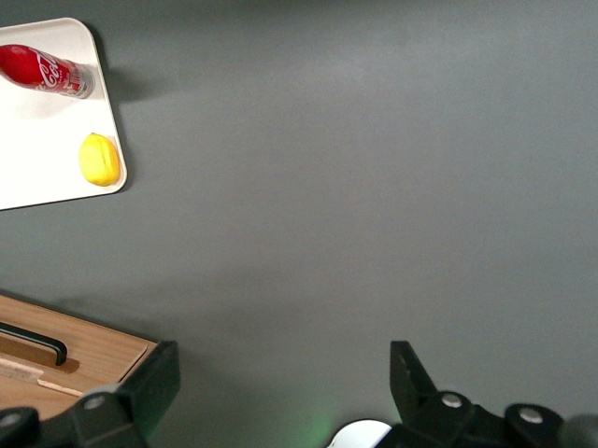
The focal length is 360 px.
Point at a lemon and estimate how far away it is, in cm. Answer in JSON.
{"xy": [100, 160], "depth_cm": 55.7}
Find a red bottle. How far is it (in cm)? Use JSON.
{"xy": [41, 68], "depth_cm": 46.0}
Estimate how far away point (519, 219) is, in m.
0.613
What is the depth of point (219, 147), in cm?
58.5
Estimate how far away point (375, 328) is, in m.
0.654
